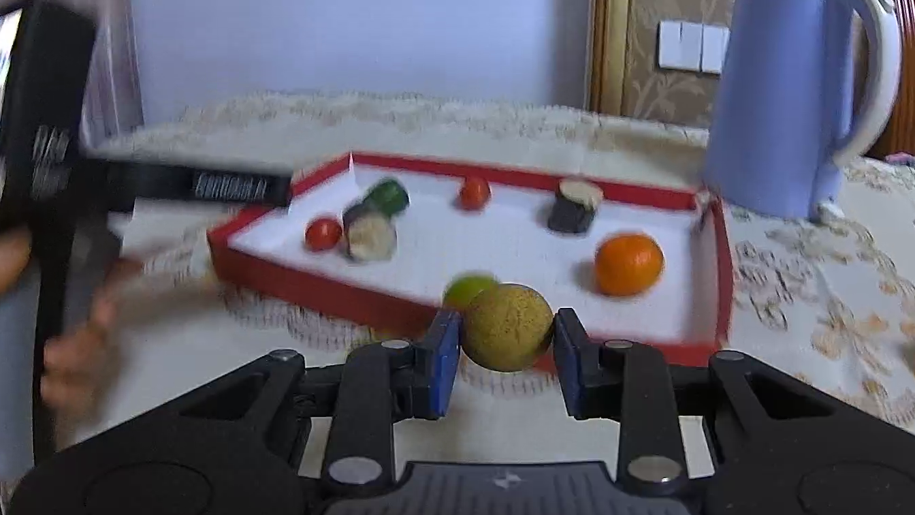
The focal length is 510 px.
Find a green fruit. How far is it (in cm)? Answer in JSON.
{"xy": [509, 321], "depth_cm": 13.4}
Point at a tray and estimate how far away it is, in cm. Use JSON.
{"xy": [683, 315], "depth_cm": 29.2}
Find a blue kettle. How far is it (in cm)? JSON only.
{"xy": [785, 133], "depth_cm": 40.9}
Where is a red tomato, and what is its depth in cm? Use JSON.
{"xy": [324, 231], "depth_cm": 34.3}
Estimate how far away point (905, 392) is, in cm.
20.9
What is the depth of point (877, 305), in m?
0.29
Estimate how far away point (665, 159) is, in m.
0.57
